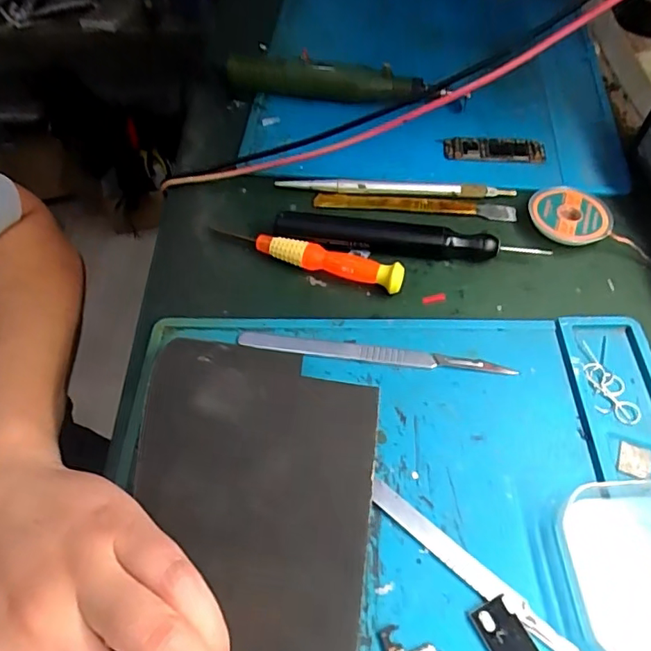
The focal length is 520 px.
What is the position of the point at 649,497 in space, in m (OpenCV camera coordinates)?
(0.132, 0.070, 0.212)

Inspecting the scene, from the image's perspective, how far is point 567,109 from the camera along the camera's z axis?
36.7 centimetres

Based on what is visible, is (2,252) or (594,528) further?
(2,252)

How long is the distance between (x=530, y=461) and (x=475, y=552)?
0.048 m

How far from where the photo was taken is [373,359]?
10.11 inches

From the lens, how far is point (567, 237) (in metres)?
0.289

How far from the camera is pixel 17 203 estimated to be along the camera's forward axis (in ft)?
1.101

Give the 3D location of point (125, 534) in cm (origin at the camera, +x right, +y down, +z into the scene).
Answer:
(-7.2, 7.4, 18.7)

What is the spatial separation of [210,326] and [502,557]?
17.1 cm

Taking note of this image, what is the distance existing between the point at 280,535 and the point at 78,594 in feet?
0.234

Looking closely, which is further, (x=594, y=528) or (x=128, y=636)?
(x=594, y=528)

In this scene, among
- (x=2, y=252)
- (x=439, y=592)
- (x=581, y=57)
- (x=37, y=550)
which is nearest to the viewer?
(x=37, y=550)

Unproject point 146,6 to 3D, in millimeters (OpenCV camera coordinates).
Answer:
(-328, -584, 958)

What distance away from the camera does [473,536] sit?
0.700 ft

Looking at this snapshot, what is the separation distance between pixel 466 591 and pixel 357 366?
0.106 meters

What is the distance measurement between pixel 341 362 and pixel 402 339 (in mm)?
34

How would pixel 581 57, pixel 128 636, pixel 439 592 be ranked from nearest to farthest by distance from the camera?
pixel 128 636 → pixel 439 592 → pixel 581 57

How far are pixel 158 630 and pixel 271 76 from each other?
1.145 ft

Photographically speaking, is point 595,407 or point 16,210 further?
point 16,210

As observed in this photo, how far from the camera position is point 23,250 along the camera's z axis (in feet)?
1.057

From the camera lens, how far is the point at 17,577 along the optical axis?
0.574 feet

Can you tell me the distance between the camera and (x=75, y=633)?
16.6cm

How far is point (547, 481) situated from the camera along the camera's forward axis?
22.4 centimetres
